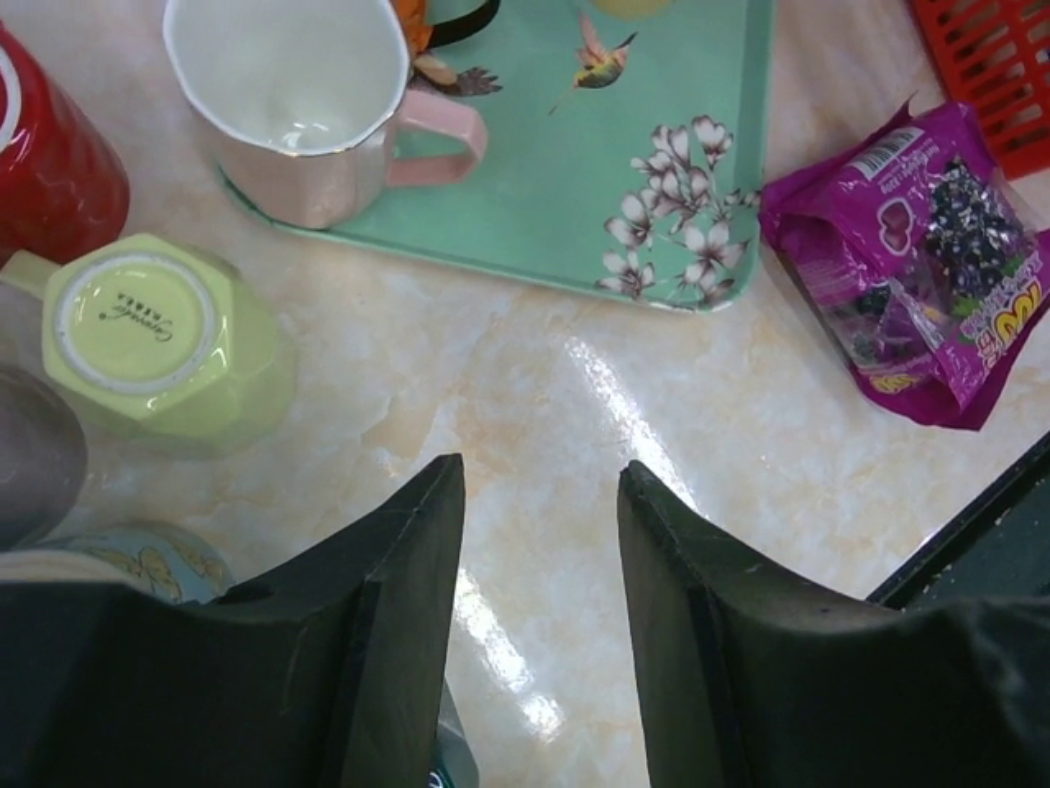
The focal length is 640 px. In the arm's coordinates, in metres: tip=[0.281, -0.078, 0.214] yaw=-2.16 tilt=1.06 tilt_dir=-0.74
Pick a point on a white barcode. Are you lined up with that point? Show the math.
White barcode: at (898, 140)
Where the gripper would land if lowered straight down: (449, 492)
Offset right in the picture ≈ 0.246 m
Offset up in the picture ≈ 0.198 m
Picture right, in the arm's axes = (cos(yaw), sin(yaw)) = (cos(-2.16), sin(-2.16)) = (-0.556, -0.831)
Picture up, in the arm's axes = (-sin(yaw), cos(yaw)) = (0.831, -0.556)
Move = offset right × picture right + offset up × picture up = 0.246 × (-0.556, -0.831) + 0.198 × (0.831, -0.556) = (0.028, -0.315) m
New position = tip + move = (0.281, -0.078) + (0.028, -0.315) = (0.309, -0.393) m
Length of the move = √(0.028² + (-0.315)²) = 0.316 m
Lined up (within 0.02 m)? 0.316 ≥ 0.02, so no
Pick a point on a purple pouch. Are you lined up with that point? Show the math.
Purple pouch: at (906, 245)
Where the gripper would land if lowered straight down: (449, 492)
Offset right in the picture ≈ 0.247 m
Offset up in the picture ≈ 0.136 m
Picture right, in the arm's axes = (cos(yaw), sin(yaw)) = (cos(-2.16), sin(-2.16)) = (-0.556, -0.831)
Picture up, in the arm's axes = (-sin(yaw), cos(yaw)) = (0.831, -0.556)
Move = offset right × picture right + offset up × picture up = 0.247 × (-0.556, -0.831) + 0.136 × (0.831, -0.556) = (-0.024, -0.281) m
New position = tip + move = (0.281, -0.078) + (-0.024, -0.281) = (0.257, -0.359) m
Length of the move = √((-0.024)² + (-0.281)²) = 0.282 m
Lined up (within 0.02 m)? 0.282 ≥ 0.02, so no
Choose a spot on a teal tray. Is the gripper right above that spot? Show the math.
Teal tray: at (620, 196)
Where the gripper would land if lowered straight down: (449, 492)
Offset right in the picture ≈ 0.097 m
Offset up in the picture ≈ 0.175 m
Picture right, in the arm's axes = (cos(yaw), sin(yaw)) = (cos(-2.16), sin(-2.16)) = (-0.556, -0.831)
Picture up, in the arm's axes = (-sin(yaw), cos(yaw)) = (0.831, -0.556)
Move = offset right × picture right + offset up × picture up = 0.097 × (-0.556, -0.831) + 0.175 × (0.831, -0.556) = (0.091, -0.178) m
New position = tip + move = (0.281, -0.078) + (0.091, -0.178) = (0.372, -0.256) m
Length of the move = √(0.091² + (-0.178)²) = 0.200 m
Lined up (within 0.02 m)? 0.200 ≥ 0.02, so no
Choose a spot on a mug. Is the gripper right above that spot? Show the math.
Mug: at (297, 91)
Where the gripper would land if lowered straight down: (449, 492)
Offset right in the picture ≈ -0.080 m
Offset up in the picture ≈ 0.182 m
Picture right, in the arm's axes = (cos(yaw), sin(yaw)) = (cos(-2.16), sin(-2.16)) = (-0.556, -0.831)
Picture up, in the arm's axes = (-sin(yaw), cos(yaw)) = (0.831, -0.556)
Move = offset right × picture right + offset up × picture up = -0.080 × (-0.556, -0.831) + 0.182 × (0.831, -0.556) = (0.196, -0.035) m
New position = tip + move = (0.281, -0.078) + (0.196, -0.035) = (0.477, -0.113) m
Length of the move = √(0.196² + (-0.035)²) = 0.199 m
Lined up (within 0.02 m)? 0.199 ≥ 0.02, so no
